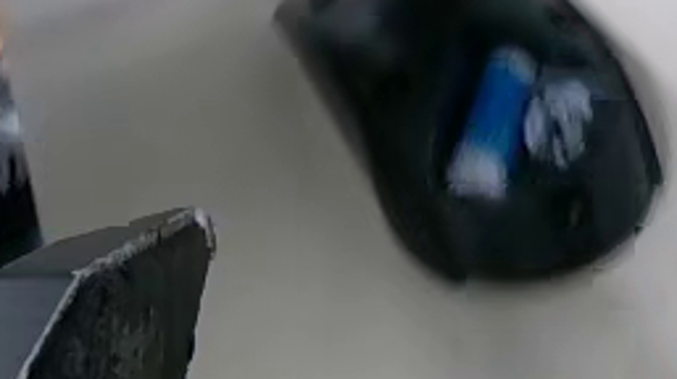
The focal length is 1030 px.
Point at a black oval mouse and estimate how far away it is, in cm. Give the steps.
Position in the image: (486, 106)
Endpoints: (365, 163), (600, 33)
Size in the image = √((600 − 365)² + (163 − 33)²) = 269 px
Physical size ≈ 5.6 cm
Depth = focal length × physical size ÷ size in the image = 1030 × 5.6 ÷ 269 = 21.4 cm
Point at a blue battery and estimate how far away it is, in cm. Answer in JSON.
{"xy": [480, 169], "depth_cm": 19.7}
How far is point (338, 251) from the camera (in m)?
0.212
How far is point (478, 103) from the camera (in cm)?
20.6
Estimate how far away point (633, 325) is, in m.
0.191
